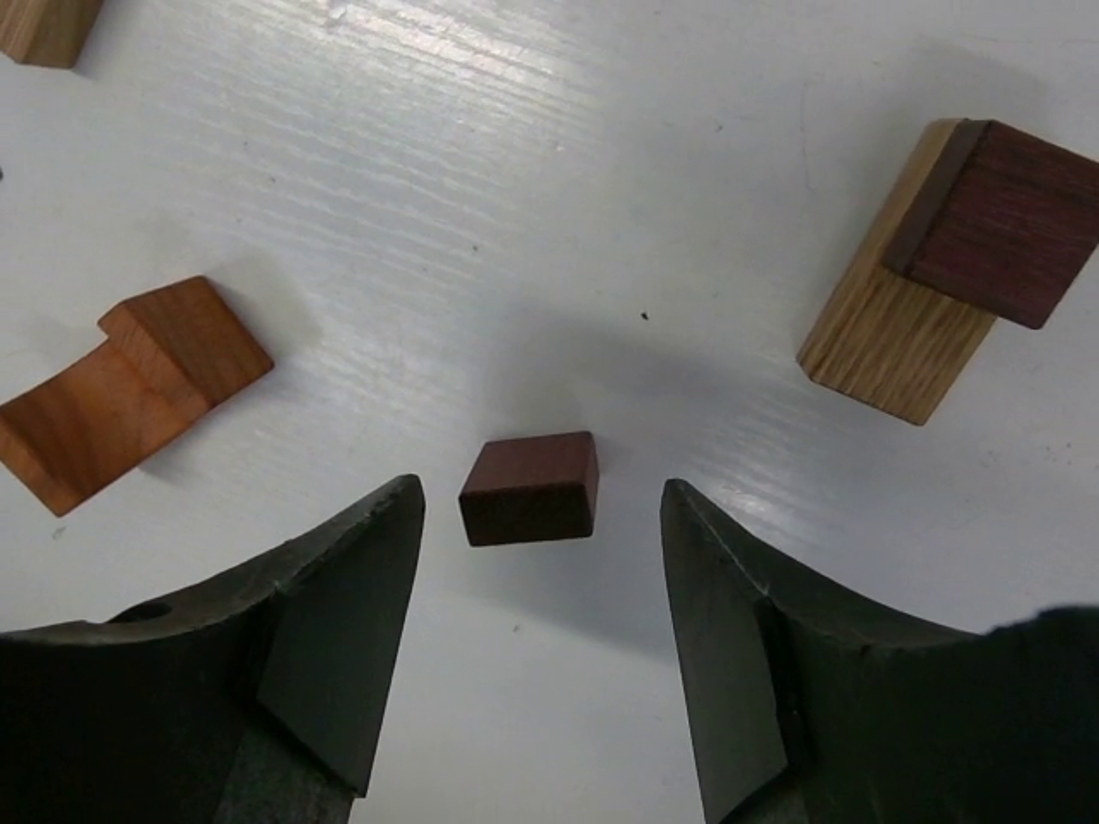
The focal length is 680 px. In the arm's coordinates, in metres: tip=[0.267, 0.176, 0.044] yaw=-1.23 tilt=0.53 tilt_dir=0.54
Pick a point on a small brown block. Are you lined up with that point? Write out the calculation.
Small brown block: pixel (533, 488)
Spot straight below the gripper: (540, 485)
Offset right in the image: about -0.001 m
Offset up in the image: about -0.001 m
Image right, in the arm's axes = (cos(yaw), sin(yaw)) = (cos(-1.23), sin(-1.23)) = (0.334, -0.942)
Image up, in the arm's axes = (-sin(yaw), cos(yaw)) = (0.942, 0.334)
Move = offset right * image right + offset up * image up = -0.001 * (0.334, -0.942) + (-0.001) * (0.942, 0.334) = (-0.001, 0.001) m
Goal = tip + move = (0.267, 0.176) + (-0.001, 0.001) = (0.266, 0.177) m
Distance to move = sqrt((-0.001)^2 + 0.001^2) = 0.001 m
Lined up (within 0.02 m)? 0.001 < 0.02, so yes
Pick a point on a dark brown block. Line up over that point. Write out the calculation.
Dark brown block: pixel (998, 232)
Spot straight below the gripper: (540, 485)
Offset right in the image: about 0.085 m
Offset up in the image: about 0.058 m
Image right, in the arm's axes = (cos(yaw), sin(yaw)) = (cos(-1.23), sin(-1.23)) = (0.334, -0.942)
Image up, in the arm's axes = (-sin(yaw), cos(yaw)) = (0.942, 0.334)
Move = offset right * image right + offset up * image up = 0.085 * (0.334, -0.942) + 0.058 * (0.942, 0.334) = (0.083, -0.061) m
Goal = tip + move = (0.267, 0.176) + (0.083, -0.061) = (0.350, 0.115) m
Distance to move = sqrt(0.083^2 + (-0.061)^2) = 0.103 m
Lined up already (within 0.02 m)? 0.103 >= 0.02, so no
